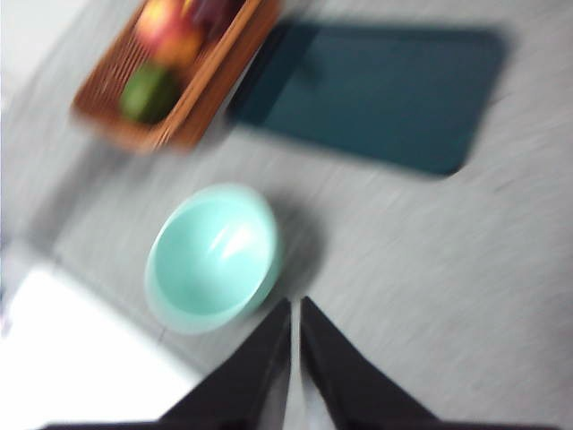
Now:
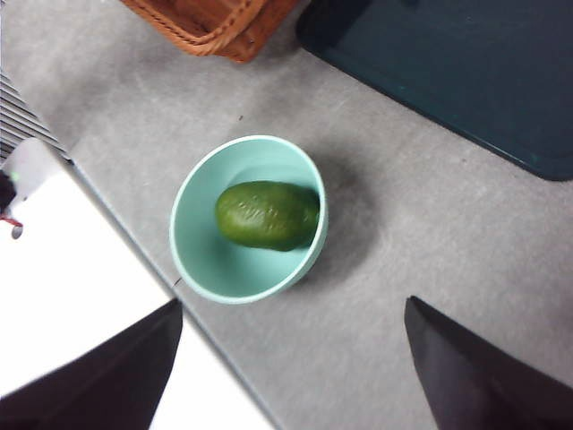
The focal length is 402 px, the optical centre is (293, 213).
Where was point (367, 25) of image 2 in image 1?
[281, 100]
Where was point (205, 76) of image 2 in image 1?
[160, 164]
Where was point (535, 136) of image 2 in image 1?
[418, 150]
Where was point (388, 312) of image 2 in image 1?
[342, 311]
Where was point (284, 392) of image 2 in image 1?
hidden
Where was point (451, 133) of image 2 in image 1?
[359, 162]
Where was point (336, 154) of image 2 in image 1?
[277, 199]
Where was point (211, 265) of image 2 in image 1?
[188, 310]
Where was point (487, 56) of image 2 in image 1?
[372, 104]
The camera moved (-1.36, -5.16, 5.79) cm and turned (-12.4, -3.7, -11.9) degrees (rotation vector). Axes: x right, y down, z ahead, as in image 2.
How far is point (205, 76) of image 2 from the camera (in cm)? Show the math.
Same point in image 1: (160, 164)
Lens distortion: small
With the camera's turn undone = (160, 164) rotated by (12.4, 3.7, 11.9) degrees = (204, 49)
Parallax in y = 49 - 76 = -27 px
Pixels from centre = 49 - 213 = -164 px
Depth = (focal length · move down - pixels from centre · move ahead) / parallax = (402 · (-5.16) - (-164) · 5.79) / (-27) = (-2074.32 - (-949.56)) / (-27) = -1124.76 / (-27) = 41.7 cm
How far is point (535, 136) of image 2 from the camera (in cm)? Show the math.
Same point in image 1: (418, 150)
Lens distortion: small
With the camera's turn undone = (418, 150) rotated by (12.4, 3.7, 11.9) degrees = (475, 87)
Parallax in x = 475 - 535 = -60 px
Pixels from centre = 475 - 293 = 182 px
Depth = (focal length · move right - pixels from centre · move ahead) / parallax = (402 · (-1.36) - 182 · 5.79) / (-60) = (-546.72 - 1053.78) / (-60) = -1600.5 / (-60) = 26.7 cm
